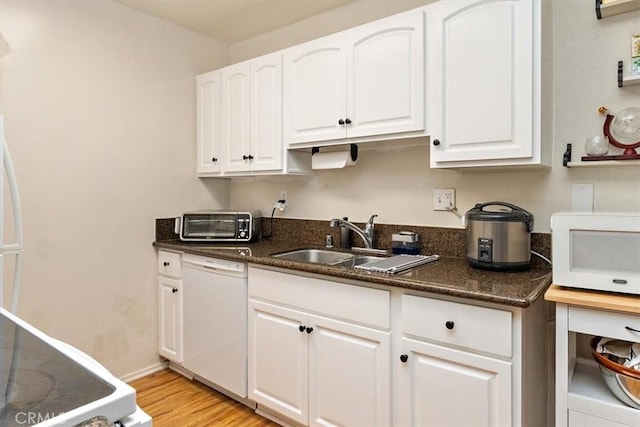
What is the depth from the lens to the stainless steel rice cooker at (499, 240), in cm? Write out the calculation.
Opposite edges: (464, 229), (533, 229)
Real size across the line of sight ≈ 27.7 cm
Apparent size = 533 - 464 = 69 px
Focal length ≈ 390 px
Distance = focal length × real size / apparent size = 390 × 27.7 / 69 = 156.6 cm
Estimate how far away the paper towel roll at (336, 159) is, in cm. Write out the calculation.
Opposite edges: (311, 164), (355, 162)
Real size across the line of sight ≈ 25.2 cm
Apparent size = √((355 - 311)² + (164 - 162)²) = 44 px
Distance = focal length × real size / apparent size = 390 × 25.2 / 44 = 223.4 cm
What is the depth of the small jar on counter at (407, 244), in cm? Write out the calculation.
Opposite edges: (391, 242), (420, 242)
Real size across the line of sight ≈ 15.7 cm
Apparent size = 420 - 391 = 29 px
Distance = focal length × real size / apparent size = 390 × 15.7 / 29 = 211.1 cm
